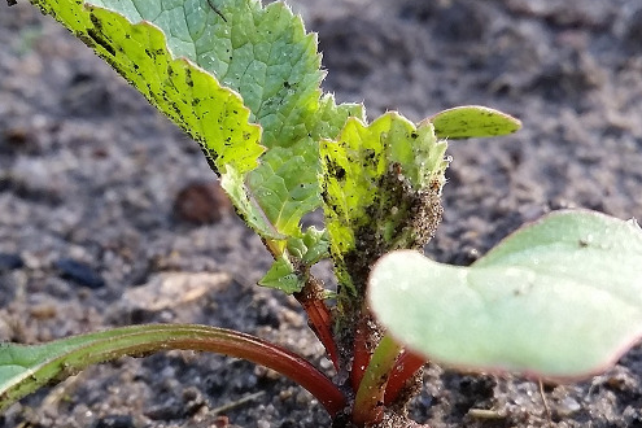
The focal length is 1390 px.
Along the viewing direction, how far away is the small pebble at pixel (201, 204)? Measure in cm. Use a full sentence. From the viewpoint of this photo, the small pebble at pixel (201, 204) is 25.4cm away.
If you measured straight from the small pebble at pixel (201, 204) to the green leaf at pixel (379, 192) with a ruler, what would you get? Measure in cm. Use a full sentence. The direct distance between the small pebble at pixel (201, 204) and the green leaf at pixel (379, 192) works out to 11.0cm.
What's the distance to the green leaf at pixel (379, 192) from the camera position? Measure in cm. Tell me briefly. The depth of the green leaf at pixel (379, 192) is 14.9cm.
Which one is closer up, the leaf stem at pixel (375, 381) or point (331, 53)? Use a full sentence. The leaf stem at pixel (375, 381) and point (331, 53) differ in depth, and the closer of them is the leaf stem at pixel (375, 381).
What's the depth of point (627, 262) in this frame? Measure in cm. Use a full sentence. Relative to the camera, point (627, 262) sits at a depth of 12.9cm.
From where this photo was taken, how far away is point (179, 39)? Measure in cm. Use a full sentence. Seen from the camera, point (179, 39) lies at a depth of 16.8cm.
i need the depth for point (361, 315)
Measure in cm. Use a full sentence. Judging by eye, point (361, 315) is 15.7cm from the camera.
